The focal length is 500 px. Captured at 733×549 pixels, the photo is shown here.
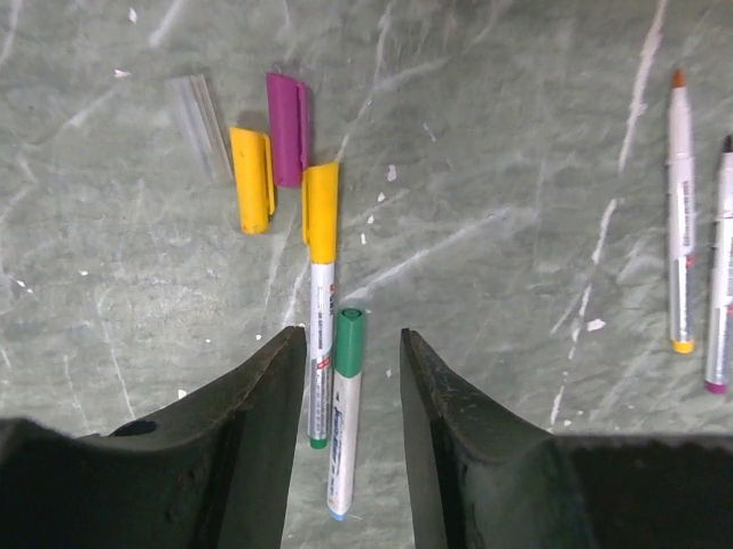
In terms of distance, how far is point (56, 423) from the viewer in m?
0.24

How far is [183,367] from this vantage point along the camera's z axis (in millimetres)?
233

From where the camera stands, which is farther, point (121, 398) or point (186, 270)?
point (121, 398)

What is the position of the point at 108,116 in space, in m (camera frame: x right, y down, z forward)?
(-0.098, -0.060, 0.189)

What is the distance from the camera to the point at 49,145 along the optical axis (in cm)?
19.1

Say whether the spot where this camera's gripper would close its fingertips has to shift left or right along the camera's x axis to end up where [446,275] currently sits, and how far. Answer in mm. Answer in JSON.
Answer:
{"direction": "right", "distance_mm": 40}

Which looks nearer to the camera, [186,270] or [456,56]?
[456,56]

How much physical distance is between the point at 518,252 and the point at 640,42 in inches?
3.80

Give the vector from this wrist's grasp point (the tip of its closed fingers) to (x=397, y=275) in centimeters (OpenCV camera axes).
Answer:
(1.8, -1.8, 7.5)

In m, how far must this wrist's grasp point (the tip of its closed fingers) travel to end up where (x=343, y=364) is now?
0.08

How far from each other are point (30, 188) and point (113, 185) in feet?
0.10

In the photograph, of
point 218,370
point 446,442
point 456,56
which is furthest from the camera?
point 218,370

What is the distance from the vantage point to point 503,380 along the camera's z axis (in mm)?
251

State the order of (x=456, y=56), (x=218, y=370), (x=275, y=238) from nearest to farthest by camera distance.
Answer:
(x=456, y=56), (x=275, y=238), (x=218, y=370)

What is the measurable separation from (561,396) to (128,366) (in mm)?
217

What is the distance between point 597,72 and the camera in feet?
0.65

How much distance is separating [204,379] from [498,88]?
0.604ft

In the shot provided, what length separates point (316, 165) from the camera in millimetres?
195

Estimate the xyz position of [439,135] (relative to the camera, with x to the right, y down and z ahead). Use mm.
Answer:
(30, -57, 202)

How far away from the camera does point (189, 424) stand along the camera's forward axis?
0.08 metres

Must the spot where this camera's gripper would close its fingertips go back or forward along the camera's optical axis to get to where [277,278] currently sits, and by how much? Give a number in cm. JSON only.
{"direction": "forward", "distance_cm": 7.0}

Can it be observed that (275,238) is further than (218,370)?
No

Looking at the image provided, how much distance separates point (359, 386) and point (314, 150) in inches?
4.38

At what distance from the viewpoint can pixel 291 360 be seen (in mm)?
124

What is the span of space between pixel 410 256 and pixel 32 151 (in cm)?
15.7

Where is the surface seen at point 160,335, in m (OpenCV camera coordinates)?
(-0.093, 0.028, 0.226)

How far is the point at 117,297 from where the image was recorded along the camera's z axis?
21.7cm
